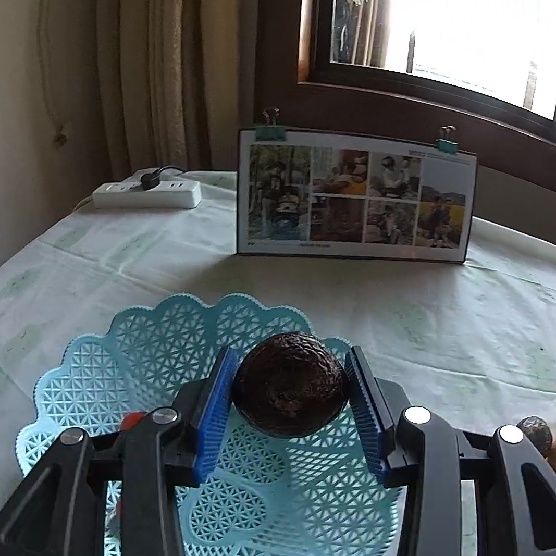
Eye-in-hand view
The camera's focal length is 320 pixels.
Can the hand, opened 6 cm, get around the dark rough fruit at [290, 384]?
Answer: yes
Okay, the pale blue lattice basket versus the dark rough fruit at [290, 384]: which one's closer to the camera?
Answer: dark rough fruit
